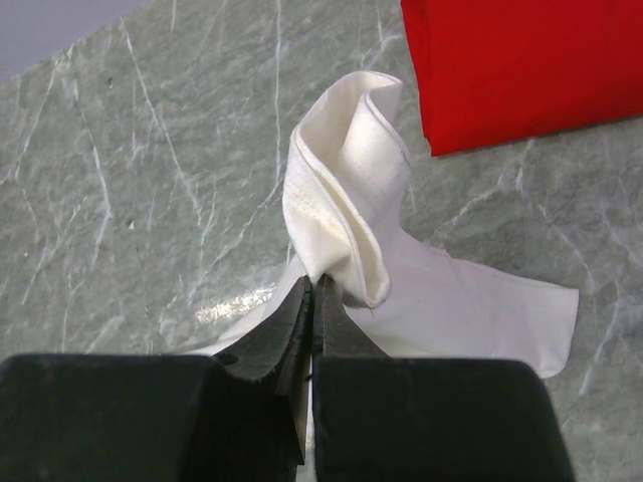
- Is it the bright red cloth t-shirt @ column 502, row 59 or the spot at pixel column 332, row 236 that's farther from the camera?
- The bright red cloth t-shirt @ column 502, row 59.
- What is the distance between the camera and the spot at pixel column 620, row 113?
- About 32.3 centimeters.
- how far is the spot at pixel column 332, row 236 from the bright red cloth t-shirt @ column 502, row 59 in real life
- About 29.5 centimeters.
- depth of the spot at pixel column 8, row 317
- About 51.9 centimeters.
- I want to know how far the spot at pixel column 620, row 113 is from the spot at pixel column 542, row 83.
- About 6.7 centimeters.
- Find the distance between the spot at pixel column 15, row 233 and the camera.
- About 53.3 centimeters.
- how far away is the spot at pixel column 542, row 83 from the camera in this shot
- About 33.1 centimeters.
